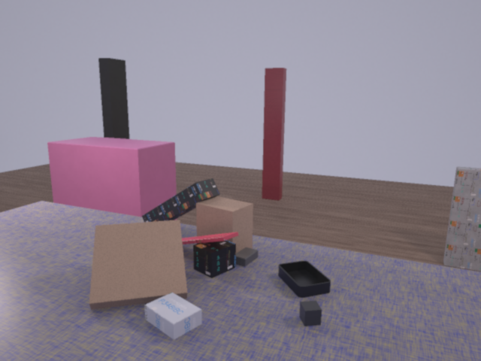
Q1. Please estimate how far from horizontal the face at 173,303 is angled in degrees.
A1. About 0 degrees

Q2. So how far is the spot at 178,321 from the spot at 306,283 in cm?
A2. About 27.3 centimetres

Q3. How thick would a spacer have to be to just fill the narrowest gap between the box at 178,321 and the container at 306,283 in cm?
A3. About 18.5 centimetres

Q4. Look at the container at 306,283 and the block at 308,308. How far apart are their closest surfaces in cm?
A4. About 5.5 centimetres

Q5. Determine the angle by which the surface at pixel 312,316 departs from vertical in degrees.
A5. About 0 degrees

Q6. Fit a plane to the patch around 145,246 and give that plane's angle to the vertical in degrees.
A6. About 56 degrees

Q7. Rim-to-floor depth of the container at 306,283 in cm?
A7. About 2.0 centimetres

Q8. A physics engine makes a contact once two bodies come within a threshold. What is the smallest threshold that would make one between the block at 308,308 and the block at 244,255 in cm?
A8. About 19.8 centimetres

